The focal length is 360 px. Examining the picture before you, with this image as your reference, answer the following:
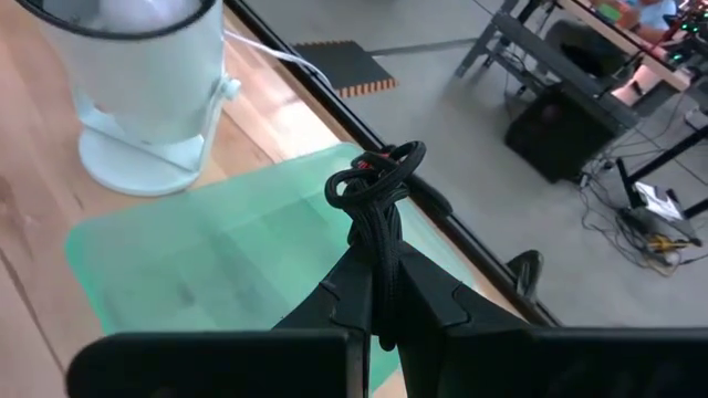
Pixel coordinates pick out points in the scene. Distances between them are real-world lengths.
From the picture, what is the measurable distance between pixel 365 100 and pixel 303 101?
5.433ft

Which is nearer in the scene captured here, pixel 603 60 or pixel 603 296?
pixel 603 296

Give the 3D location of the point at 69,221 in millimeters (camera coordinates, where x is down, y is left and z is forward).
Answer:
(18, 217, 273)

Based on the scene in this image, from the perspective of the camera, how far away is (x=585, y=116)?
6.797 ft

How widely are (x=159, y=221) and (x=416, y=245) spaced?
0.855ft

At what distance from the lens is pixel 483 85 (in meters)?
2.800

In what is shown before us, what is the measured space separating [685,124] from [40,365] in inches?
184.21

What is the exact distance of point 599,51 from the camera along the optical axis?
2257 millimetres

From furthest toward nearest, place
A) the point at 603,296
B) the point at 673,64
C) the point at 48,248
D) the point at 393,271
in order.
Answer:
1. the point at 673,64
2. the point at 603,296
3. the point at 48,248
4. the point at 393,271

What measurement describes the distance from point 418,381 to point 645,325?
240.0 centimetres

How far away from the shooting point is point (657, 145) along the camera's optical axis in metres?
3.043

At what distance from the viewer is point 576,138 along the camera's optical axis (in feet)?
7.009

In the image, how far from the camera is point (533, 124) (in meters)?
2.264

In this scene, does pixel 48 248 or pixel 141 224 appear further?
pixel 141 224

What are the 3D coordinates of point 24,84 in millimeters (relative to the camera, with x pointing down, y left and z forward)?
(-104, 302, 329)

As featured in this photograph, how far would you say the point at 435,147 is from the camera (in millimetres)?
2067

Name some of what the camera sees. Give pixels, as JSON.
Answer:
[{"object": "cable", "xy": [378, 209]}]

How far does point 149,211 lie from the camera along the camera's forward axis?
11.85 inches
